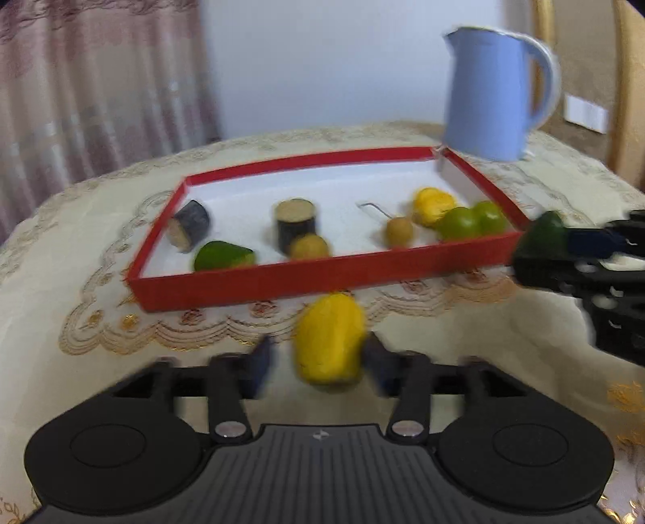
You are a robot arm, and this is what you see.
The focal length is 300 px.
| farther from camera (point (315, 391) vs point (413, 140)) | point (413, 140) |
| est. distance point (315, 391) to point (343, 357) (millimetres) | 28 |
| far object point (218, 287) vs point (127, 99) | point (127, 99) |
